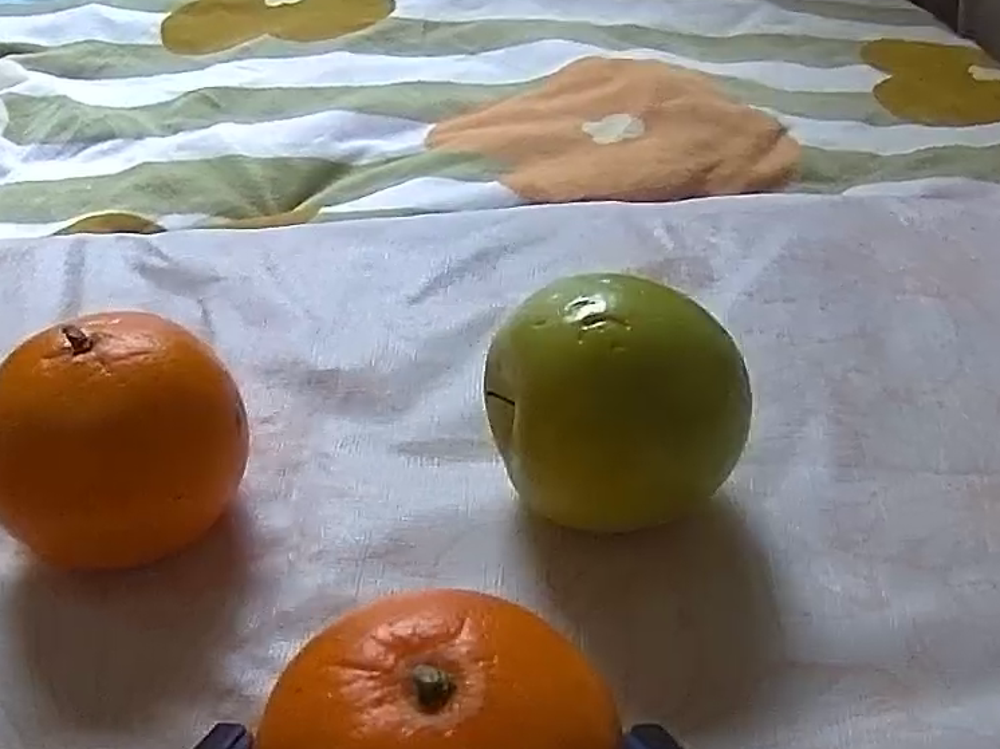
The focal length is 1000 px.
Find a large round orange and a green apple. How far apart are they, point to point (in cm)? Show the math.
Large round orange: pixel (436, 746), depth ≈ 12.1 cm
Green apple: pixel (615, 383), depth ≈ 18.6 cm
Gap across the image ≈ 6.3 cm
Depth gap = 18.6 - 12.1 = 6.5 cm
Distance = √(gap across the image² + depth gap²) = √(6.3² + 6.5²) = 9.1 cm
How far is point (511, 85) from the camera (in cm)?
82.5
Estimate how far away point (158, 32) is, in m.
0.972
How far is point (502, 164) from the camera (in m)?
0.710
